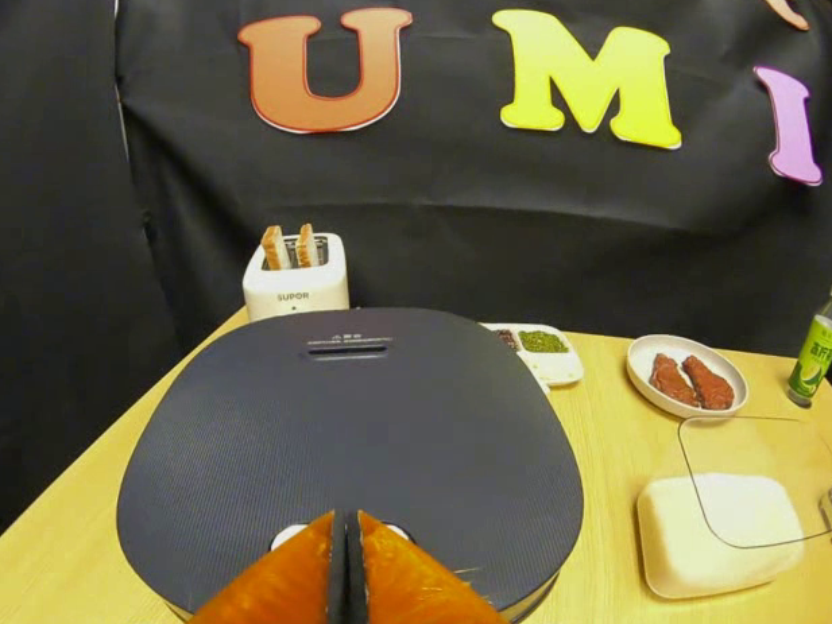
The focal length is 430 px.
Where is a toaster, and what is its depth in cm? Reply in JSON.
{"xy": [295, 276], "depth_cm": 45.1}
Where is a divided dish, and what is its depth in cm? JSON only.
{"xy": [542, 349], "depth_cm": 57.0}
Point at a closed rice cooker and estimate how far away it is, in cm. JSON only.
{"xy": [349, 441], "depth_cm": 17.5}
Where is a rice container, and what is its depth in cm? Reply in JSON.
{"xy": [697, 535], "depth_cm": 23.3}
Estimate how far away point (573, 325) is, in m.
0.77
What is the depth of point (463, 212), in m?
0.69
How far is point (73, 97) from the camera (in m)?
0.51
